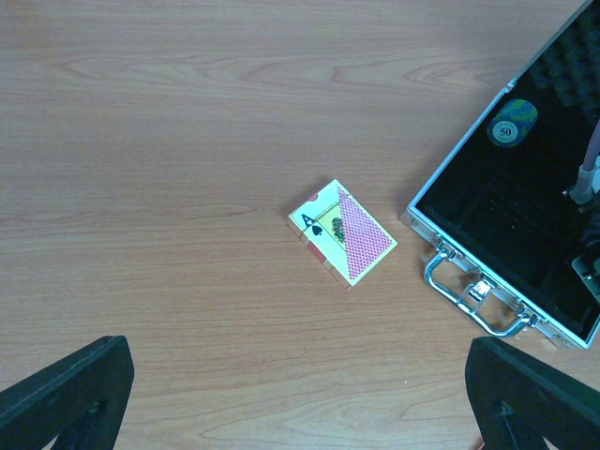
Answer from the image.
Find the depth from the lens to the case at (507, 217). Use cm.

about 37.4 centimeters

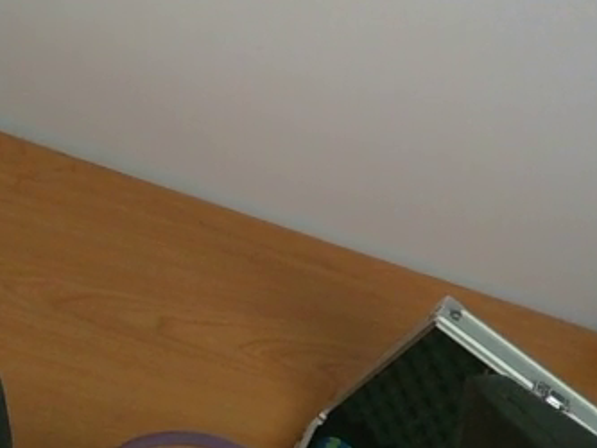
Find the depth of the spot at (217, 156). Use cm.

about 82.7 centimeters

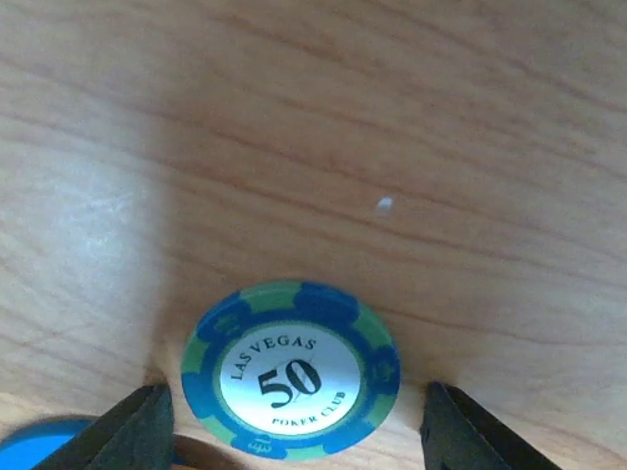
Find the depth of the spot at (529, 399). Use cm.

about 9.5 centimeters

